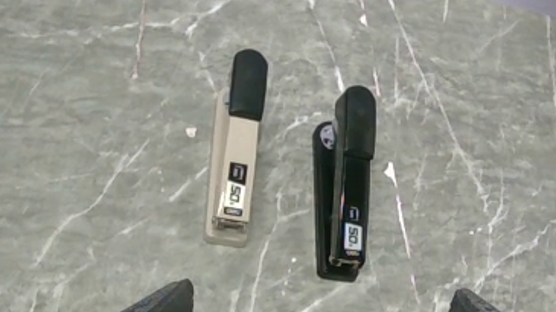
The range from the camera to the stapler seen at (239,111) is 44.2 centimetres.
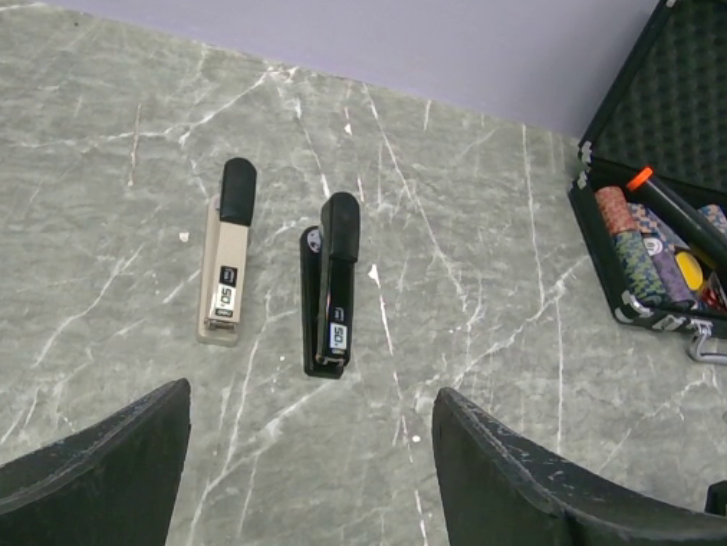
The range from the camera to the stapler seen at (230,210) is 43.9 centimetres.
